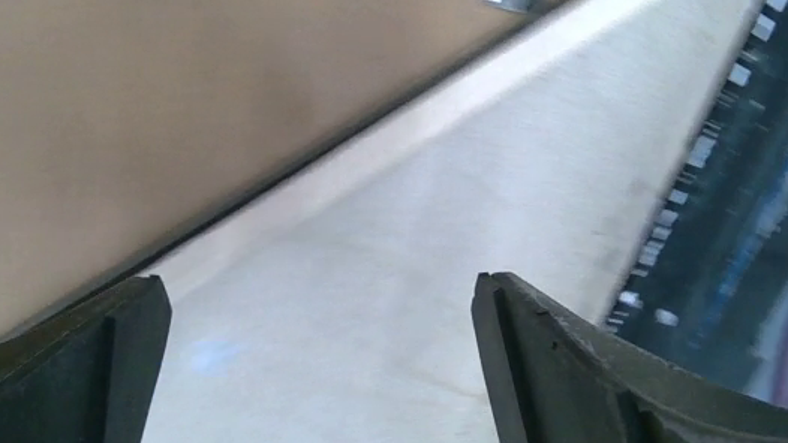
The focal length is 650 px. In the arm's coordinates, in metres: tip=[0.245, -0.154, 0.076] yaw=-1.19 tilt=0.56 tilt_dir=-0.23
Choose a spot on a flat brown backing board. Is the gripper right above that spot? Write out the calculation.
Flat brown backing board: pixel (87, 9)
Where the gripper would land: (262, 186)
Gap right in the picture ≈ -0.044 m
Gap up in the picture ≈ 0.057 m
Picture right, in the arm's axes = (cos(yaw), sin(yaw)) = (cos(-1.19), sin(-1.19)) = (0.372, -0.928)
Picture up, in the arm's axes = (-sin(yaw), cos(yaw)) = (0.928, 0.372)
Move = gap right × picture right + gap up × picture up = -0.044 × (0.372, -0.928) + 0.057 × (0.928, 0.372) = (0.037, 0.062) m
New position = tip + move = (0.245, -0.154) + (0.037, 0.062) = (0.282, -0.092) m
Distance to move = √(0.037² + 0.062²) = 0.072 m
Lined up (within 0.02 m)? 0.072 ≥ 0.02, so no
